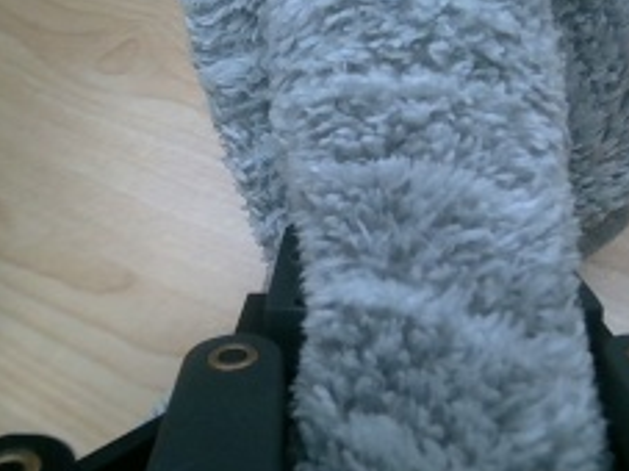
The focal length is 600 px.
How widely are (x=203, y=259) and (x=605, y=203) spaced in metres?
0.100

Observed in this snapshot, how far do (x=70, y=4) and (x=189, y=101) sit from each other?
0.062 metres

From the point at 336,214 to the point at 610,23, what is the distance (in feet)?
0.148

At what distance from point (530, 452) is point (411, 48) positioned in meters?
0.046

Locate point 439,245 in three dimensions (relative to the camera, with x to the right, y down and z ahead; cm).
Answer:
(1.4, 0.1, 6.6)

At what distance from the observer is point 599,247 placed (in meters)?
0.135

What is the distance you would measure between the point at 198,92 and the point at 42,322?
0.251 ft

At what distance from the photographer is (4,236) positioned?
0.577 ft

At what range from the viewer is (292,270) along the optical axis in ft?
0.288

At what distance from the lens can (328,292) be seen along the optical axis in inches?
2.70

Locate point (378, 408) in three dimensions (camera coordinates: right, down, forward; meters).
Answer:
(0.007, 0.018, 0.064)

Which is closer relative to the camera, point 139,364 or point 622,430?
point 622,430

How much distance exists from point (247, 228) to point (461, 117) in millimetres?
101

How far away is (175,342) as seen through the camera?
6.06 inches

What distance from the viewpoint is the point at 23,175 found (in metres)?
0.182

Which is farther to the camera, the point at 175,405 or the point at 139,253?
the point at 139,253

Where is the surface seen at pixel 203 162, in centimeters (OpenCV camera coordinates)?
(-3.1, -2.1, 17.1)

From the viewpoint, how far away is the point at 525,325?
0.213 ft

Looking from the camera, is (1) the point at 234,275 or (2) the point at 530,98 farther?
(1) the point at 234,275

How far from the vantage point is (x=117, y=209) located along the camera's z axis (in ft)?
0.562

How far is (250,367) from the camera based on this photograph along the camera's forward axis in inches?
2.95
